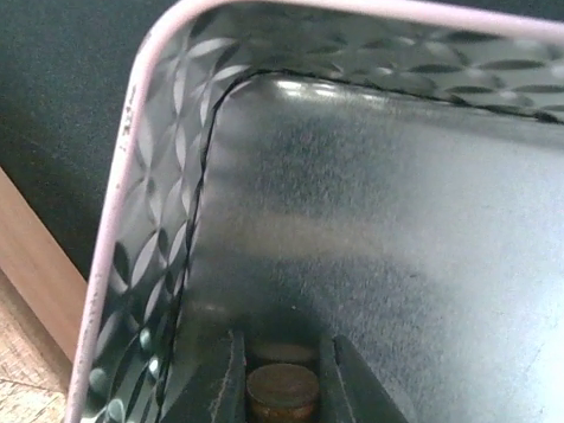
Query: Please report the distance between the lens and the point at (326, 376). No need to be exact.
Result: 76 millimeters
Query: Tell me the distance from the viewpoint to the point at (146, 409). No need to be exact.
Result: 89 millimeters
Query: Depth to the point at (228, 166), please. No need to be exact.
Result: 98 millimeters
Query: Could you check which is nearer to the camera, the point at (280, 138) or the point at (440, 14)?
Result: the point at (440, 14)
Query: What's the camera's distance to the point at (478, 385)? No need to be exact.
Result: 99 millimeters
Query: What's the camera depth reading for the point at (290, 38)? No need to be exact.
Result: 68 millimeters
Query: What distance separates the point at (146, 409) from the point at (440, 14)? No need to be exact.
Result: 84 millimeters
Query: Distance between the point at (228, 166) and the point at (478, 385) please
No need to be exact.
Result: 70 millimeters
